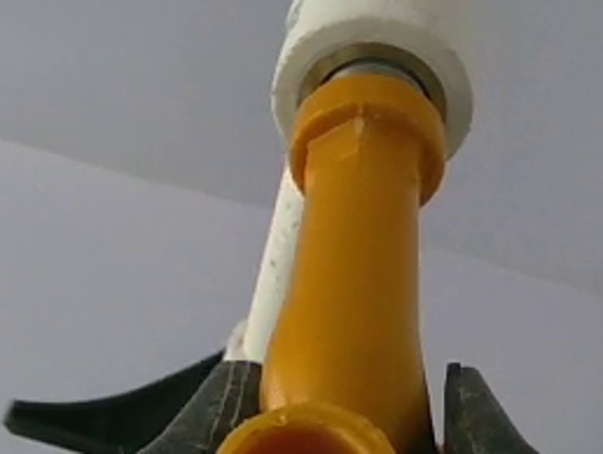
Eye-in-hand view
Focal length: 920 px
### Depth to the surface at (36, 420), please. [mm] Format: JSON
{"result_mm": 385}

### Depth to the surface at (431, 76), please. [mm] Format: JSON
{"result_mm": 155}

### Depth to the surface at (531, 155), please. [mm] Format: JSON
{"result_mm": 778}

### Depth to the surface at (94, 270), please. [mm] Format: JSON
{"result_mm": 883}

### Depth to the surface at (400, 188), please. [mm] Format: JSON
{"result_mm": 137}

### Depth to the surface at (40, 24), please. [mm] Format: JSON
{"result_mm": 776}

